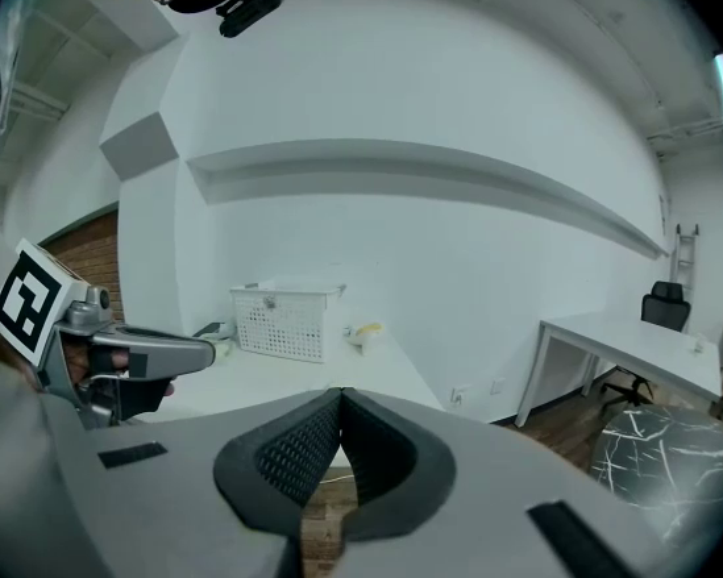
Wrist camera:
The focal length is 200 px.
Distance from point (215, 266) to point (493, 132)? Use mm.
1328 mm

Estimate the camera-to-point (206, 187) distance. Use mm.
663 mm

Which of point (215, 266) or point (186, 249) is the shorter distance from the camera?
Point (186, 249)

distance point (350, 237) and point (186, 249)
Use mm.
660 mm

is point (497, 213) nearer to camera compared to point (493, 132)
Nope

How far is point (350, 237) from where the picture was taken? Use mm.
783 mm

